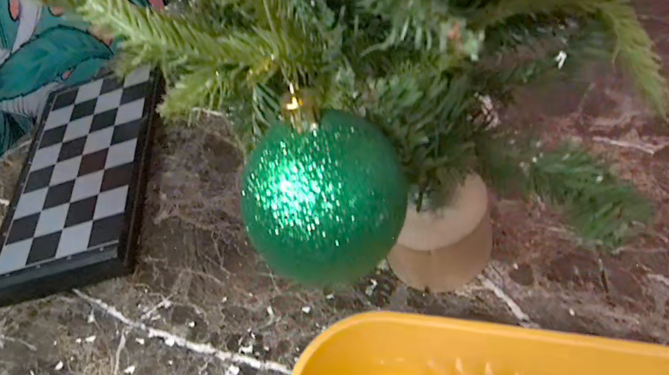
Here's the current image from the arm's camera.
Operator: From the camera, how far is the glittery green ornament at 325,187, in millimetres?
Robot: It's about 175 mm away.
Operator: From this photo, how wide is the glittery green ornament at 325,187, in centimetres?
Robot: Around 5.4 cm, I'd say.
